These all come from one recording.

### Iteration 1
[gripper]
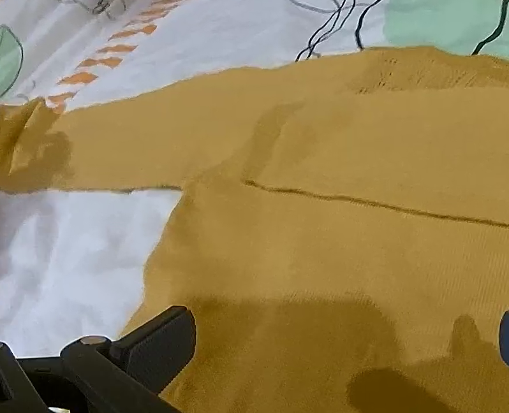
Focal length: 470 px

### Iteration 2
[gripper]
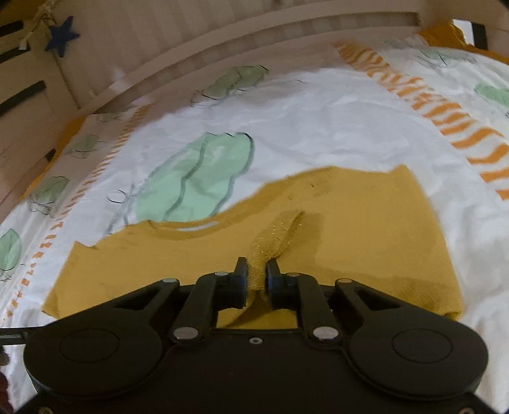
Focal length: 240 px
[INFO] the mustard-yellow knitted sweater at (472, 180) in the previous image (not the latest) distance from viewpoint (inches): 8.1

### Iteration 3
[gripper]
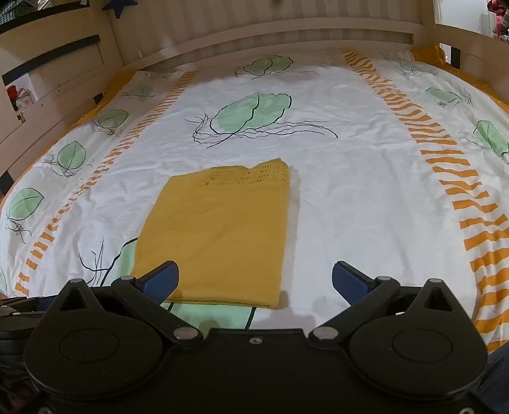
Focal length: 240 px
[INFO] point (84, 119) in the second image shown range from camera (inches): 34.4
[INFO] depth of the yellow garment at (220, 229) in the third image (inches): 10.7
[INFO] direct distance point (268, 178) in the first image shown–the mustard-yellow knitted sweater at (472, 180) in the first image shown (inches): 4.3
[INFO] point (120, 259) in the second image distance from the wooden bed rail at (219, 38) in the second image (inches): 35.3
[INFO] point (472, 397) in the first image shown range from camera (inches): 5.6
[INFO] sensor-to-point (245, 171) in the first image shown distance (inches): 10.7
